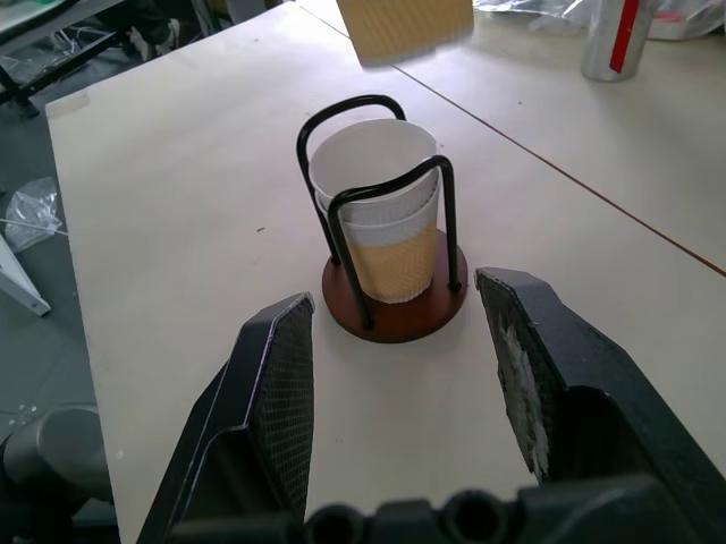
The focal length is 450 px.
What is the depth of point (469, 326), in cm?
28.0
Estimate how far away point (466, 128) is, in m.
0.418
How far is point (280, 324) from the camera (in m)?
0.080
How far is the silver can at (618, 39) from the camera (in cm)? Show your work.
Real span ≈ 4.9 cm
Endpoints: (589, 33), (643, 44)
Apparent span = √((643 − 589)² + (44 − 33)²) = 55 px
Distance from the camera = focal length × real span ÷ apparent span = 450 × 4.9 ÷ 55 = 40.1 cm
